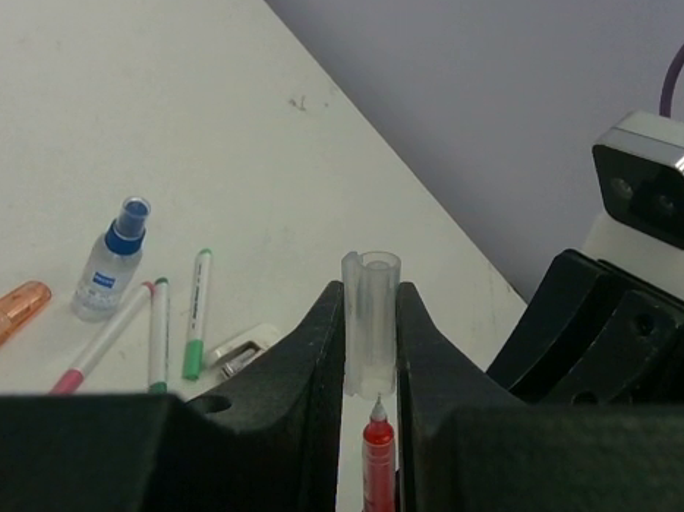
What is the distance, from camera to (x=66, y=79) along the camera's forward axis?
1.873 feet

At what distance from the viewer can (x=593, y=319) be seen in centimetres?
20.7

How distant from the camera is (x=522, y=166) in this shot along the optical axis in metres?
0.729

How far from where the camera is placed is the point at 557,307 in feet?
0.683

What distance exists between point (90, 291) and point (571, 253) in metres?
0.342

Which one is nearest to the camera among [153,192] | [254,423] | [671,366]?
[254,423]

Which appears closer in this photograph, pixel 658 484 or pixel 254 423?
pixel 658 484

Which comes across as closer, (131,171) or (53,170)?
(53,170)

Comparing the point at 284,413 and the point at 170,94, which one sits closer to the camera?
the point at 284,413

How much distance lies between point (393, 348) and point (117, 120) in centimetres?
50.7

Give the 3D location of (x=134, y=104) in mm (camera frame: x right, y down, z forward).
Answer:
(-211, -156, 598)

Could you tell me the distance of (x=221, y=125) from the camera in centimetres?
64.5

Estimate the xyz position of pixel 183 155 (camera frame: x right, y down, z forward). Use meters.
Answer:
(-0.160, -0.103, 0.595)

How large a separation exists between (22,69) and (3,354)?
286mm

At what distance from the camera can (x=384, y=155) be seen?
2.524 ft

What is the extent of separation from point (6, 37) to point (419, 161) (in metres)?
0.509

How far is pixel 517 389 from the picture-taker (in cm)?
20.2

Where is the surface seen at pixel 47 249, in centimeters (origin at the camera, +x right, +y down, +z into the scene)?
(-23.0, -0.6, 47.1)

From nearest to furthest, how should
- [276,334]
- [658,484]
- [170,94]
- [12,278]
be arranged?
[658,484], [12,278], [276,334], [170,94]

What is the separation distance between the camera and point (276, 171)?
64.7cm

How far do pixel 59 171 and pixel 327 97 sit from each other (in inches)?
14.74

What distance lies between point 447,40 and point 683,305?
613 mm

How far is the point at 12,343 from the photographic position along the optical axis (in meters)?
0.423
